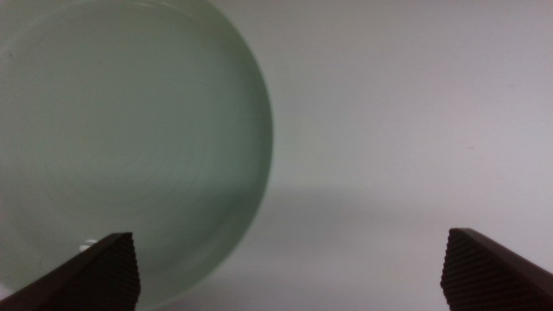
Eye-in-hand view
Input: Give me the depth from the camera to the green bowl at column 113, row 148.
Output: 23.3 centimetres.
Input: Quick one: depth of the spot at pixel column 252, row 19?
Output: 22.6 centimetres.
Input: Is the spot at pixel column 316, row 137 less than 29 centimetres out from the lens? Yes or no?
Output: Yes.
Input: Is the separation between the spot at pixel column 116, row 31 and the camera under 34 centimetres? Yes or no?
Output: Yes.
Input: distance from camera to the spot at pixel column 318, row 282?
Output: 21.8 centimetres.
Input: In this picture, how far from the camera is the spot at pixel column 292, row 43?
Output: 22.5 centimetres.
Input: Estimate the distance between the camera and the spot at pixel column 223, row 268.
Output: 22.3 centimetres.
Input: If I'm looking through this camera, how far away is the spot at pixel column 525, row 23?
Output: 21.9 centimetres.
